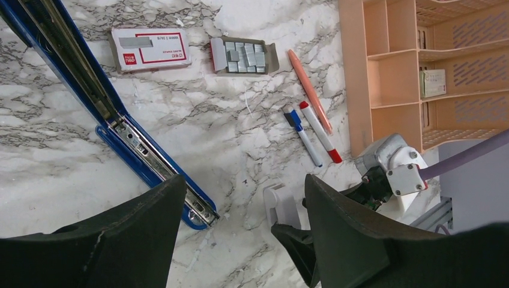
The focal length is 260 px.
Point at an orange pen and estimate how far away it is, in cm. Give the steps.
Pixel: (296, 62)
Opposite edges: (289, 49), (331, 134)
Apparent span = √((331 − 289)² + (134 − 49)²) = 95 px
Real span ≈ 14.3 cm
Distance from the camera = focal length × real span / apparent span = 260 × 14.3 / 95 = 39.1 cm
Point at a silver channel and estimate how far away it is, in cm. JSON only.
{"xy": [126, 131], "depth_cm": 22.2}
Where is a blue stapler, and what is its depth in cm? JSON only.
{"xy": [38, 18], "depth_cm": 12.7}
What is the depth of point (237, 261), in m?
0.33
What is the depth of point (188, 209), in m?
0.27
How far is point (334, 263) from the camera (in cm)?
9.2
